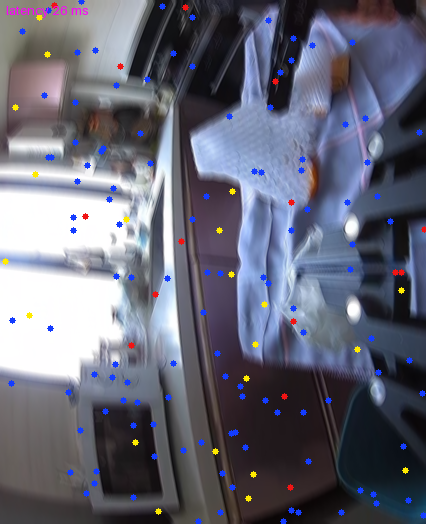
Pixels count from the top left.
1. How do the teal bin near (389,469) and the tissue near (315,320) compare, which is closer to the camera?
The tissue.
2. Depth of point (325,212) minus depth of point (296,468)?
-13.8 cm.
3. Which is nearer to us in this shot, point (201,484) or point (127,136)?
Point (201,484).
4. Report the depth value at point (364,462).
24.6 cm.
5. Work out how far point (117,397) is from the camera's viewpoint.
59.5 cm.
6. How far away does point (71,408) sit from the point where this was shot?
81.2 cm.
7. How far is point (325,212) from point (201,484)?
54.8 cm.
